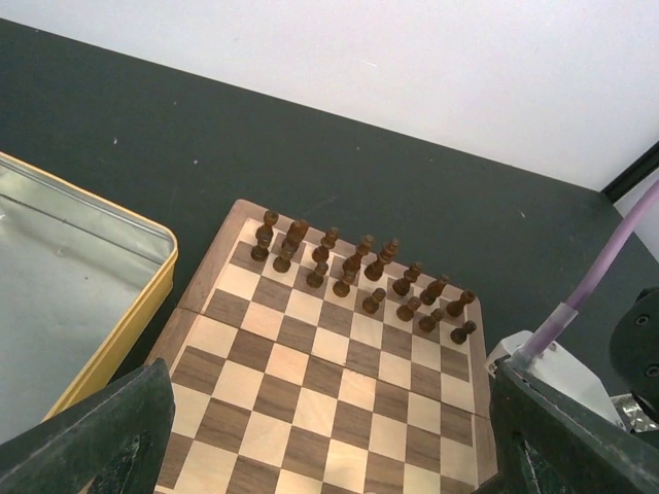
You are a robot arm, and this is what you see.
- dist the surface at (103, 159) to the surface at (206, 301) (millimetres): 212
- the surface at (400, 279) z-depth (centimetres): 40.9
